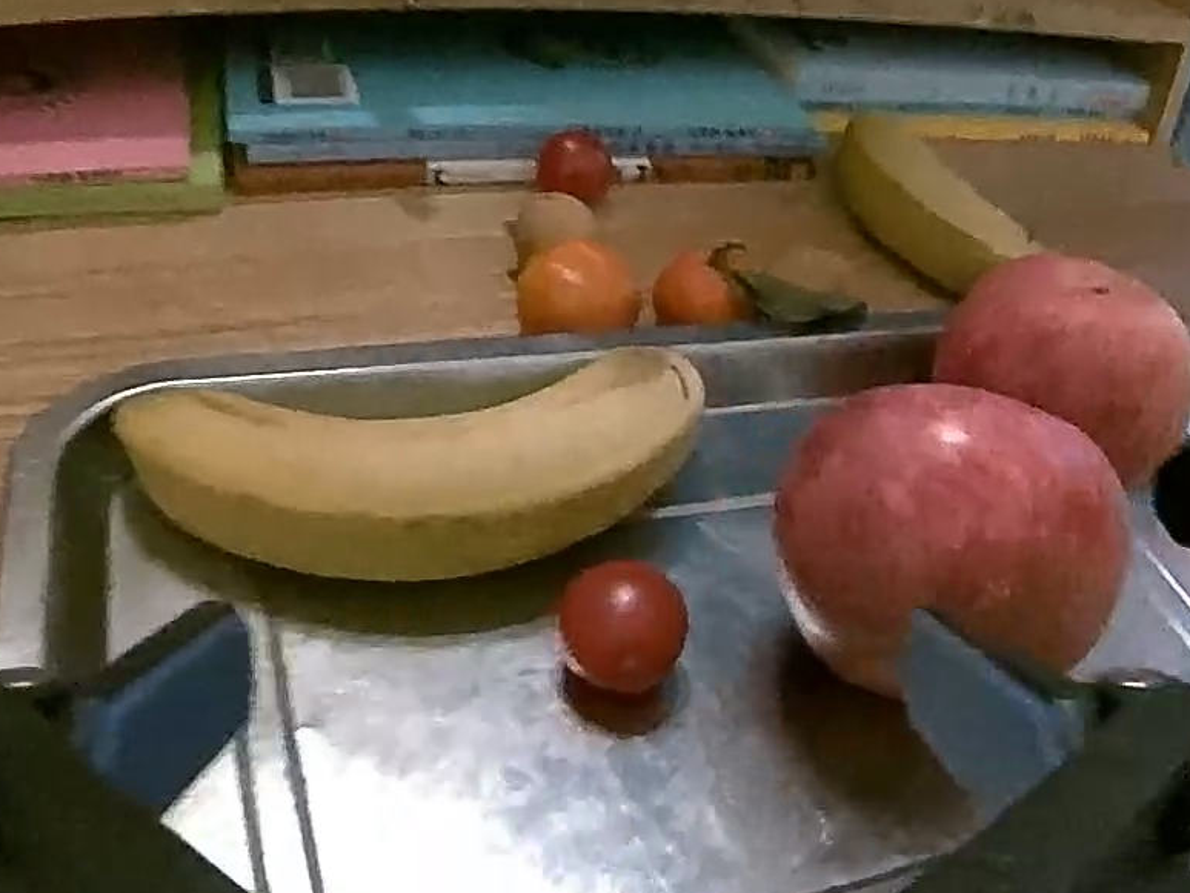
1. How far from the camera would you say the cherry tomato @ (623, 615) is?
20.7 centimetres
2. Tell me the distance from the viewpoint to the shallow steel tray @ (417, 769).
19.3 centimetres
3. how far is the shallow steel tray @ (417, 769) from the cherry tomato @ (623, 615) in real life
4.7 centimetres
